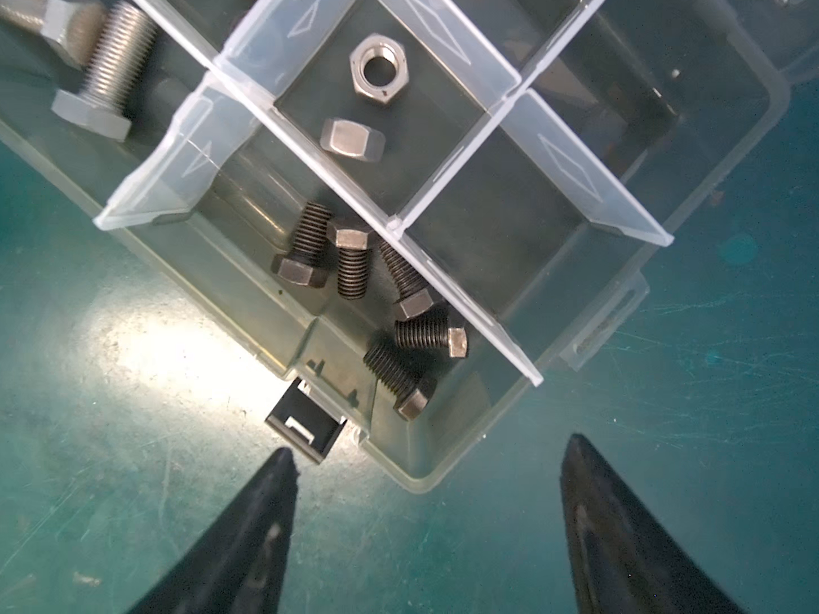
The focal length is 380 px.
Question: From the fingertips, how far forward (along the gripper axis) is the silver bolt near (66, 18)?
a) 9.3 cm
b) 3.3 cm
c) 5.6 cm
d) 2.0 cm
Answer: a) 9.3 cm

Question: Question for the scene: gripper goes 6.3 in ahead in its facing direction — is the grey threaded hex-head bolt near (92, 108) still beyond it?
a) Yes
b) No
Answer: b) No

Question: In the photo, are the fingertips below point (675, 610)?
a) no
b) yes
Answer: a) no

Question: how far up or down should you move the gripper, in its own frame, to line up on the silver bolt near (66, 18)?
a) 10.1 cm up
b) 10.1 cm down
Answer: a) 10.1 cm up

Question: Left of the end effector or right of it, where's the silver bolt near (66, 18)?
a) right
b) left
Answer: b) left

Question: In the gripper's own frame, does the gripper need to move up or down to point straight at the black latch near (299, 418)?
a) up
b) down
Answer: b) down

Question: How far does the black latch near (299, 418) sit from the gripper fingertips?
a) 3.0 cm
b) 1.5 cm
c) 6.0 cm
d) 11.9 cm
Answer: c) 6.0 cm

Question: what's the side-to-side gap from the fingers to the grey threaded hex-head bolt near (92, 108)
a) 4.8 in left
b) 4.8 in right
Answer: a) 4.8 in left

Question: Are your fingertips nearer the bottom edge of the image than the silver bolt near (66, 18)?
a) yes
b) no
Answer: a) yes

